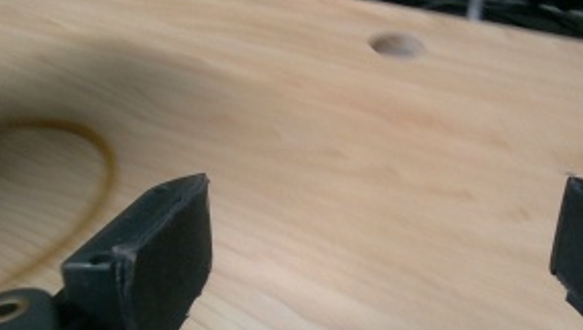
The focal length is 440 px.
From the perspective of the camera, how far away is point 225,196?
10.68 inches

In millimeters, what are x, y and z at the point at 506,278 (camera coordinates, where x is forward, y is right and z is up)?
(211, 108, -57)

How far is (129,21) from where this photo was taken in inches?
18.82

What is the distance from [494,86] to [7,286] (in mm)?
345

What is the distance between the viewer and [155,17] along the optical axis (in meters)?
0.481

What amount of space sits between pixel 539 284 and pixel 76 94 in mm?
355

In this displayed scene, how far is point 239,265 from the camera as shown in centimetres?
23.2

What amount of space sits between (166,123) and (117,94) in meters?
0.063

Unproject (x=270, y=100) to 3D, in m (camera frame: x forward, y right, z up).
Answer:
(0.348, -0.015, 0.049)

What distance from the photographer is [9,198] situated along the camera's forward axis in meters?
0.284

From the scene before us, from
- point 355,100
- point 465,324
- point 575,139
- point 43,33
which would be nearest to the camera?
point 465,324

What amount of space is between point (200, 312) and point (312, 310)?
0.174 feet

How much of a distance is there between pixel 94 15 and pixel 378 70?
1.028ft

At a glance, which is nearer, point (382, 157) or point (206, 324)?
point (206, 324)

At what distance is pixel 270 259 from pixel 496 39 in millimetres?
315

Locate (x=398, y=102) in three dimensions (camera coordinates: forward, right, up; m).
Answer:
(0.335, 0.082, 0.048)

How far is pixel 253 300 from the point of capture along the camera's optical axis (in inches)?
8.46

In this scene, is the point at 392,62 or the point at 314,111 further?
the point at 392,62

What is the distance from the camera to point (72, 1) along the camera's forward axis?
527mm

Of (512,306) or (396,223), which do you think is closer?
(512,306)

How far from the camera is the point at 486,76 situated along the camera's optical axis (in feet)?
1.165

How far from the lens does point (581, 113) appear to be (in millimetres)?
308

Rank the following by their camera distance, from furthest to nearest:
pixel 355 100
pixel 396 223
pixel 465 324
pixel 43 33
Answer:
1. pixel 43 33
2. pixel 355 100
3. pixel 396 223
4. pixel 465 324
